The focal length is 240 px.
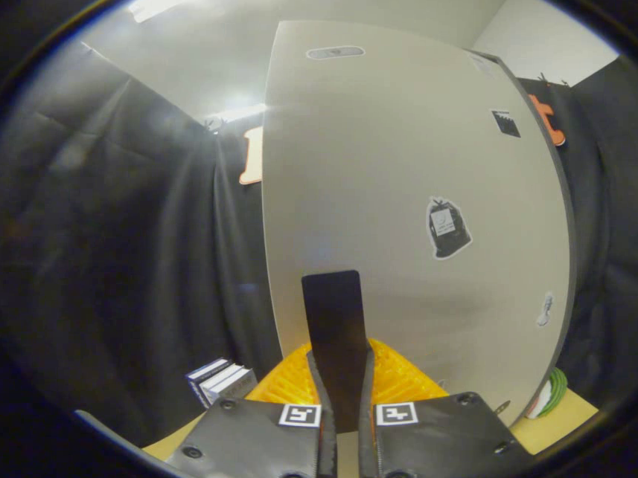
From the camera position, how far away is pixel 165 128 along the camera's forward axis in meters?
0.709

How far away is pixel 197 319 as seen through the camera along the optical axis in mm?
750

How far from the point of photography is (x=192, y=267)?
0.793 m

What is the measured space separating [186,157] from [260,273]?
60.5 centimetres

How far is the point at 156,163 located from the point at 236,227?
41.8 cm

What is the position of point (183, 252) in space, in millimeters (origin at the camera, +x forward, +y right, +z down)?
(774, -485, 53)

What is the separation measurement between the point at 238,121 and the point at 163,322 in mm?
997

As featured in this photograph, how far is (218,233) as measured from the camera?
89.3 centimetres

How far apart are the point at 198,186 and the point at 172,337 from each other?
648 millimetres

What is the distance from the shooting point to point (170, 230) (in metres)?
0.740

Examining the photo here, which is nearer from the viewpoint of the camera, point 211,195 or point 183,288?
point 183,288

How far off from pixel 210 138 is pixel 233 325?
915mm

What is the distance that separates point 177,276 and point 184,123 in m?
0.702

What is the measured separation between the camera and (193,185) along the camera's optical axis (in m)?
0.852

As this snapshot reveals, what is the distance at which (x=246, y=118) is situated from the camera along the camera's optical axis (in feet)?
3.169

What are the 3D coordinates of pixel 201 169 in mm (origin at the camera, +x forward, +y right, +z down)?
(891, -494, -327)

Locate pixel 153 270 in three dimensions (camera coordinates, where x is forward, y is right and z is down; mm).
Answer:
(656, -542, 115)

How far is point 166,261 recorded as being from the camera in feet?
2.315

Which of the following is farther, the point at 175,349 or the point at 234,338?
the point at 234,338

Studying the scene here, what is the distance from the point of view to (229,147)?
952mm

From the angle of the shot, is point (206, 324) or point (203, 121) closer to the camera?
point (206, 324)
